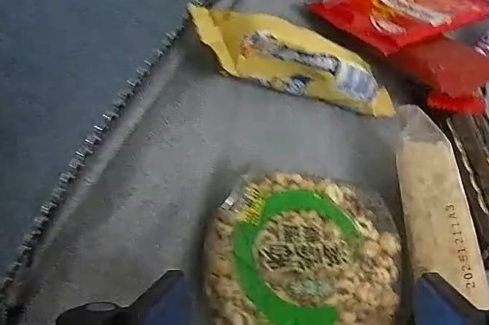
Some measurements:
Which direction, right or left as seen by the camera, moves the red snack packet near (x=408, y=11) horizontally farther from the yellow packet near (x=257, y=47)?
Right
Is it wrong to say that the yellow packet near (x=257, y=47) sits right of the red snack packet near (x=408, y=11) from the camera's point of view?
Yes
